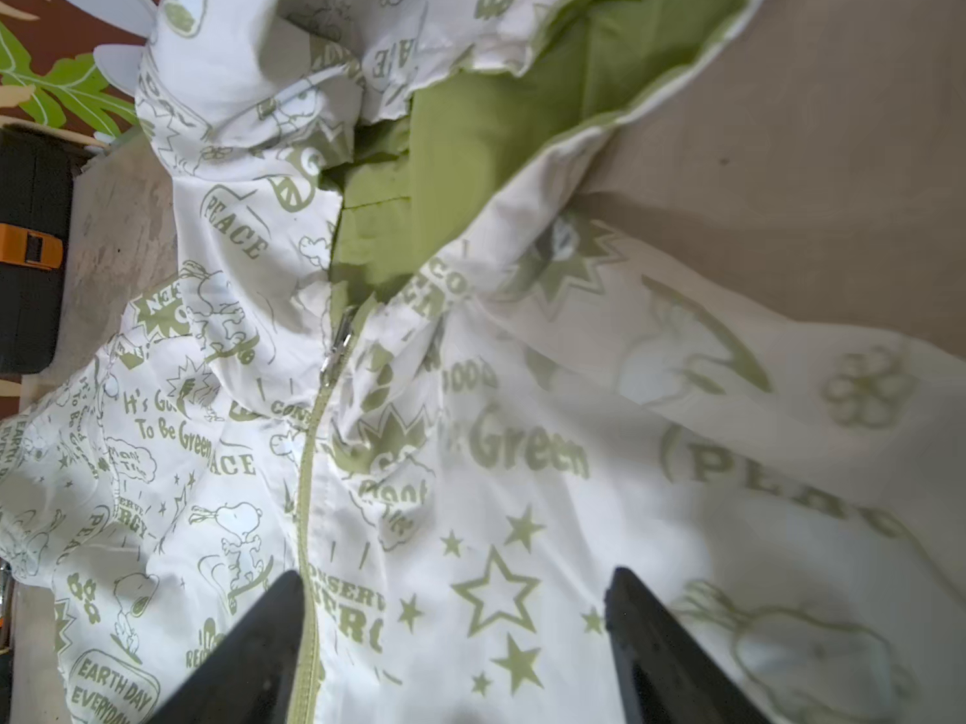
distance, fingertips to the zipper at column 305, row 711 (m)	0.141
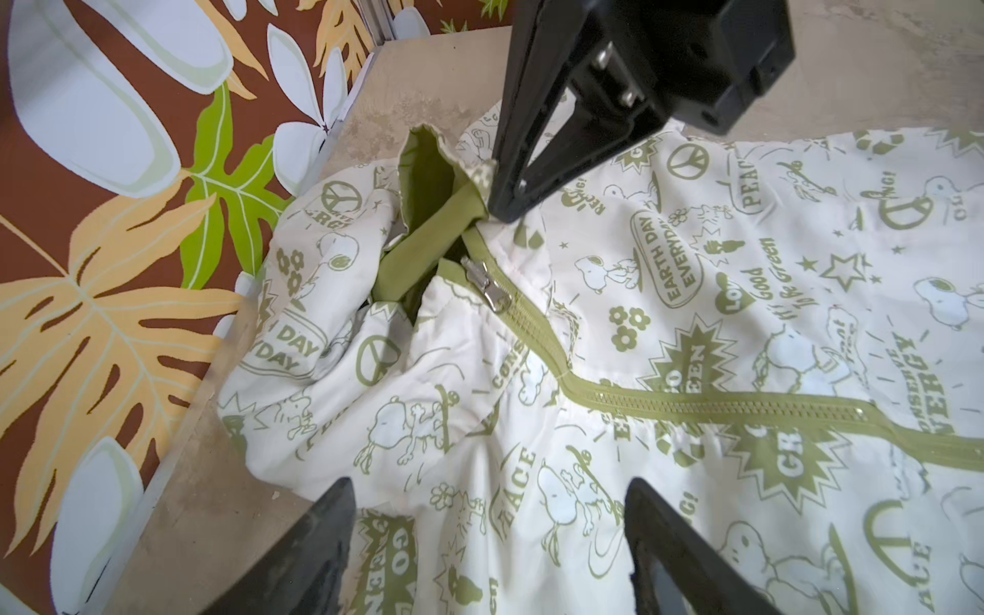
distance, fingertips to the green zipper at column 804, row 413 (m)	0.192
